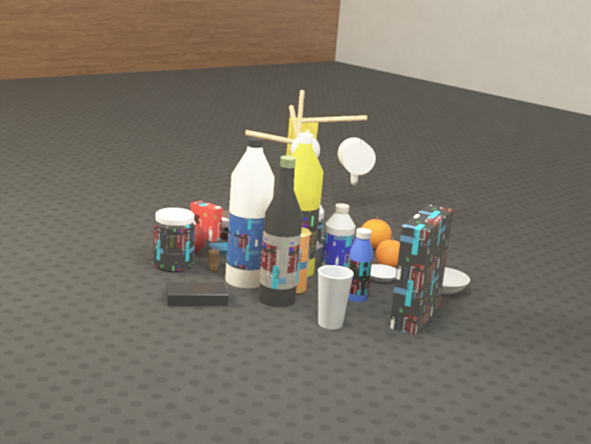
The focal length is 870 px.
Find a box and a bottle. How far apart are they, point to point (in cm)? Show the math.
Box: at (420, 268), depth ≈ 164.9 cm
Bottle: at (281, 242), depth ≈ 171.7 cm
Difference across the image ≈ 26.7 cm
Depth difference = 171.7 - 164.9 = 6.8 cm
Straight-line distance = √(difference across the image² + depth difference²) = √(26.7² + 6.8²) = 27.6 cm
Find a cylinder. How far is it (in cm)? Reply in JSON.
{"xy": [213, 257], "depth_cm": 193.8}
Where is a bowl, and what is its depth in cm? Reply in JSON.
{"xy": [383, 273], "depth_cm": 197.7}
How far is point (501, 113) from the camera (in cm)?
408.0
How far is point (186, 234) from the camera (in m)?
1.873
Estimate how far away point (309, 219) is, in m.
1.885
